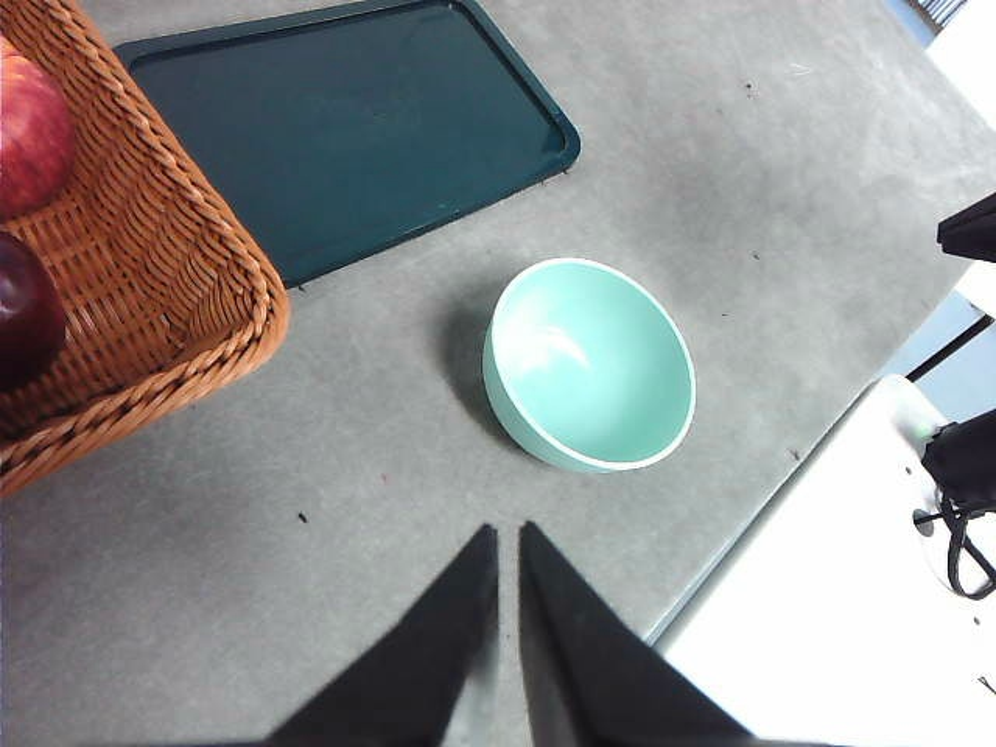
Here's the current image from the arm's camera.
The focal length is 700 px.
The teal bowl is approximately 5 inches in width.
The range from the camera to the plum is 10 inches.
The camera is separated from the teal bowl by 17 inches.
